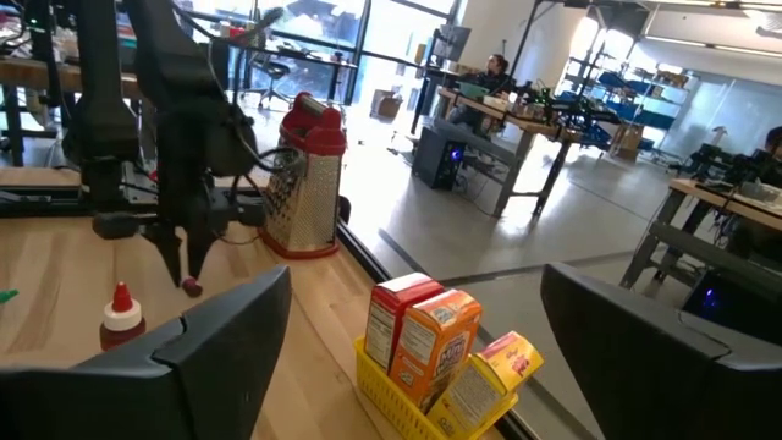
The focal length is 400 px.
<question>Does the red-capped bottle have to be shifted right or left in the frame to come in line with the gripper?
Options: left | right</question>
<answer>right</answer>
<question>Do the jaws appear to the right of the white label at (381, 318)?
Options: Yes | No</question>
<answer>Yes</answer>
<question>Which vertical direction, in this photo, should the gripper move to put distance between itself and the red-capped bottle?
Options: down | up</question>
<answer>up</answer>
